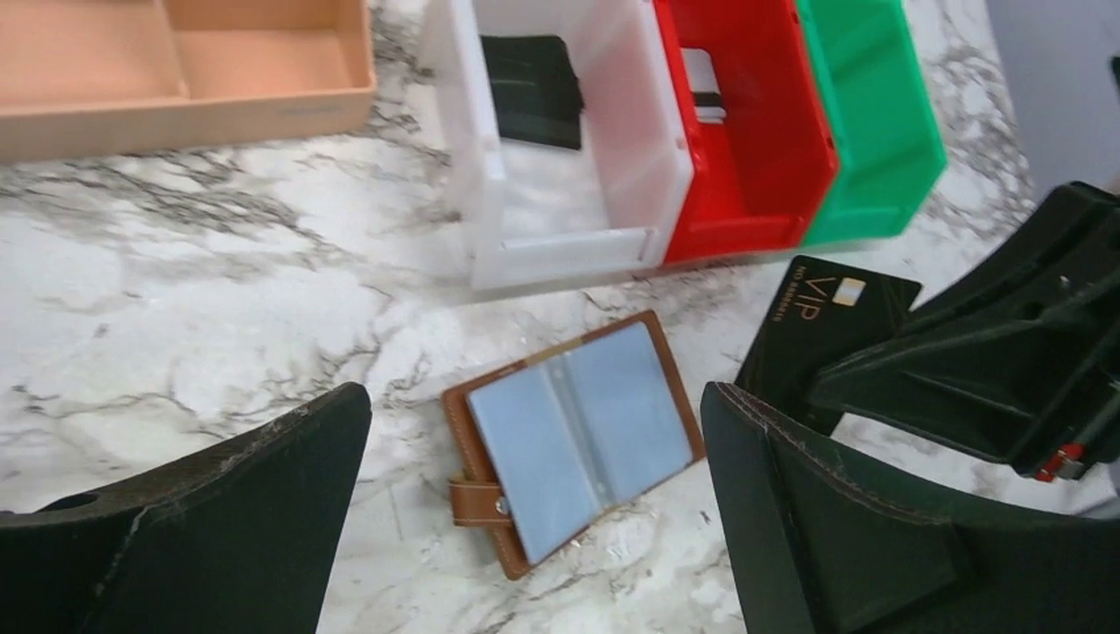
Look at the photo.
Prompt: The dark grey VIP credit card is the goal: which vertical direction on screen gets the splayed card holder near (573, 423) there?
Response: Up

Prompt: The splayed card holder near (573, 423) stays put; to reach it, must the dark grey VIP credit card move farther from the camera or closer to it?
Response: Farther

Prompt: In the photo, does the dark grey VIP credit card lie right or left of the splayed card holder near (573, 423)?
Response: Right

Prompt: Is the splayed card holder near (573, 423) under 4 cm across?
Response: No

